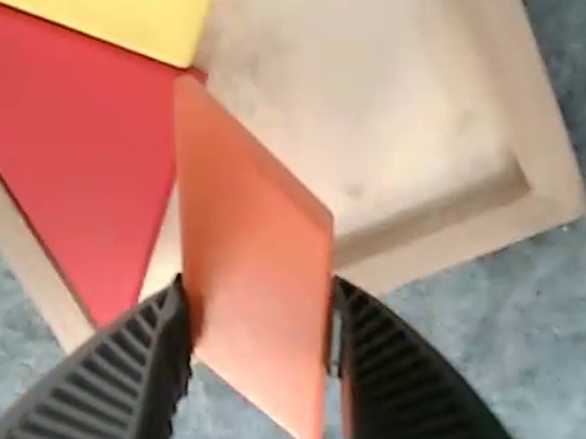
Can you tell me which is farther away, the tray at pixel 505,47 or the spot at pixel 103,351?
The tray at pixel 505,47 lies farther out.
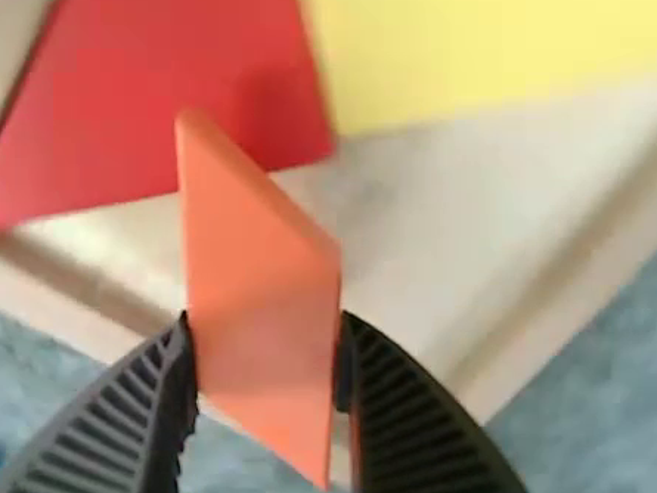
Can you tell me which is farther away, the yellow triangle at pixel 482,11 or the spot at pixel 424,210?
The spot at pixel 424,210 lies farther out.
